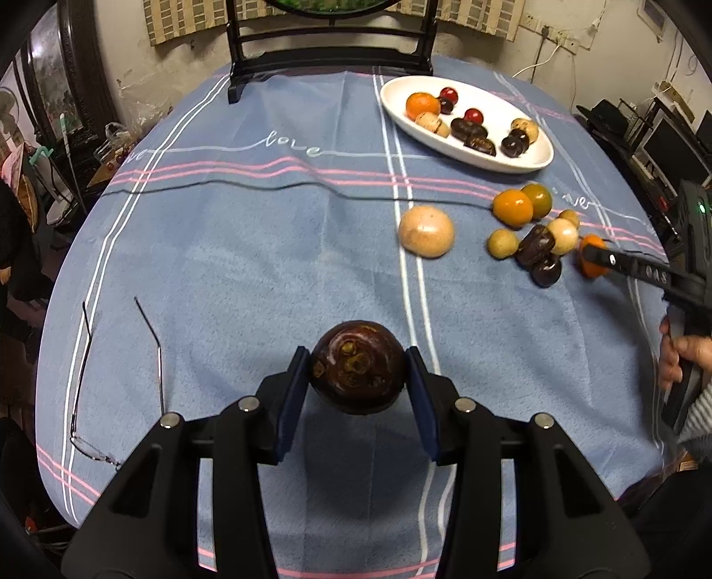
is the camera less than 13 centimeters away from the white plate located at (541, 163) Nope
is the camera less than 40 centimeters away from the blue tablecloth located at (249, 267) Yep
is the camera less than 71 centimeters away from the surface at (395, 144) Yep
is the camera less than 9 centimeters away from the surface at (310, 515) Nope
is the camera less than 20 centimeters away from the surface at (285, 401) Yep
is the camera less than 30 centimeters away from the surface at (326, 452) Yep
